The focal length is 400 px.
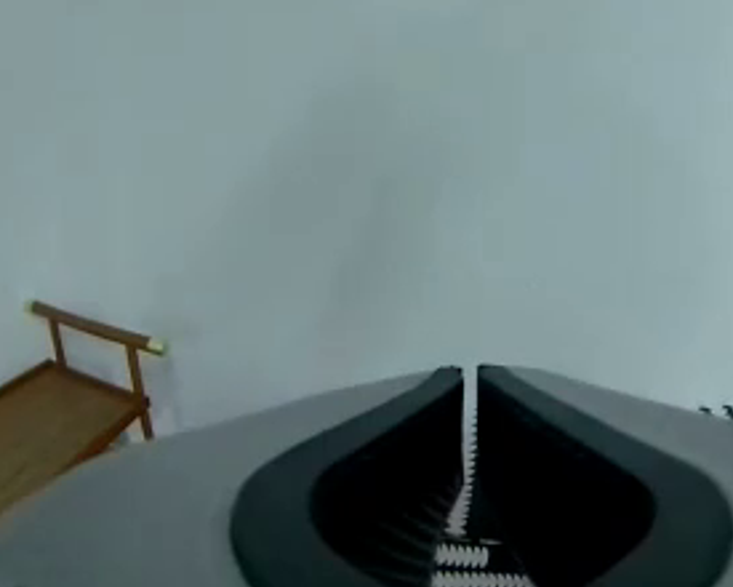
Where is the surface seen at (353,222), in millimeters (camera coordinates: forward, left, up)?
(773, 28, 132)

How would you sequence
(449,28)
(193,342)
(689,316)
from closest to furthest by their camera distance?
(449,28)
(689,316)
(193,342)

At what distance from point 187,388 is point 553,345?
0.84 meters

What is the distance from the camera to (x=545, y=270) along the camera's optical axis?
736mm

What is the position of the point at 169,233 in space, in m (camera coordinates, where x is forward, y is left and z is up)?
(0.866, 0.426, 0.110)

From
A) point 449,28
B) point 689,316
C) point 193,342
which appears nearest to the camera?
point 449,28

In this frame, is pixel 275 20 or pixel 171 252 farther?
pixel 171 252

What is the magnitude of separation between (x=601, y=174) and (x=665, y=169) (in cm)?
14.1

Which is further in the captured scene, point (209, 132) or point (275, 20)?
point (209, 132)

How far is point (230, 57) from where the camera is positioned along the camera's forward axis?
69.4 centimetres

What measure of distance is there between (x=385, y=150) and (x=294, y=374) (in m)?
0.52

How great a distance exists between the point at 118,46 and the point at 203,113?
26.6cm

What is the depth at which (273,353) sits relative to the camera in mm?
922

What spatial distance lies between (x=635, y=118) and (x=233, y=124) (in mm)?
787

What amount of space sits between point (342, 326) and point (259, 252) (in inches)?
8.80

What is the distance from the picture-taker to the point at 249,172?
77.6 cm

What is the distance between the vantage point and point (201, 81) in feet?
2.38

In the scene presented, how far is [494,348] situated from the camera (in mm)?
817

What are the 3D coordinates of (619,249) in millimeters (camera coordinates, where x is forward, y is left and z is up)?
(690, -492, 64)

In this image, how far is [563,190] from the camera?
0.67 meters

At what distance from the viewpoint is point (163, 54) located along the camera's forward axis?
71.6 centimetres

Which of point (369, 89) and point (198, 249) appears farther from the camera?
point (198, 249)

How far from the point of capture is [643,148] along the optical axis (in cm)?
60.3
